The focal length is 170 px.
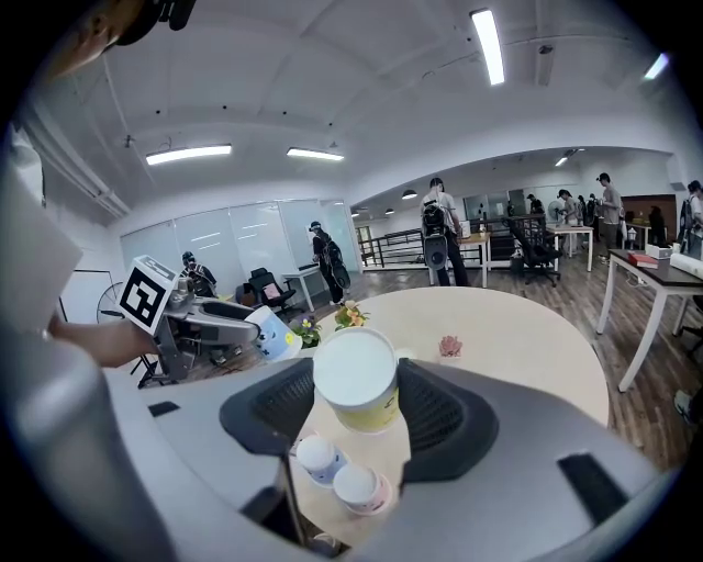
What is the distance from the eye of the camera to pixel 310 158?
11.756 ft

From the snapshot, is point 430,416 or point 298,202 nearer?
point 430,416

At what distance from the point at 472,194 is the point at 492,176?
0.684m

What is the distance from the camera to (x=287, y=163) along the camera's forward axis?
10.666 feet

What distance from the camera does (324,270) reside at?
282.4cm

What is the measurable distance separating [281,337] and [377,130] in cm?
454.6

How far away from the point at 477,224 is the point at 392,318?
127.04 inches

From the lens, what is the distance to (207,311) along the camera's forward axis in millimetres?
202

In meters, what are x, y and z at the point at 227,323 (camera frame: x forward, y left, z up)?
(0.178, 0.166, -0.057)

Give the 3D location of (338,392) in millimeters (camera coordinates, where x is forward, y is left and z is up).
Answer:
(85, 11, -66)

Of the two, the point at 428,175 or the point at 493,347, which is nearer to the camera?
the point at 493,347

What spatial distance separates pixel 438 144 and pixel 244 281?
15.375ft

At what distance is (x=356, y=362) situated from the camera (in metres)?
0.095

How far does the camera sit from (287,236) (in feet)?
11.385

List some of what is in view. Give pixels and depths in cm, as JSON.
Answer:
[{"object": "yellow cup", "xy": [357, 381], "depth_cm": 8.7}]

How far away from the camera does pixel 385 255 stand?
15.704 feet

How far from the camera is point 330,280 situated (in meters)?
2.858

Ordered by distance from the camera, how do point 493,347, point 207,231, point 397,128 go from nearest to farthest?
1. point 493,347
2. point 207,231
3. point 397,128
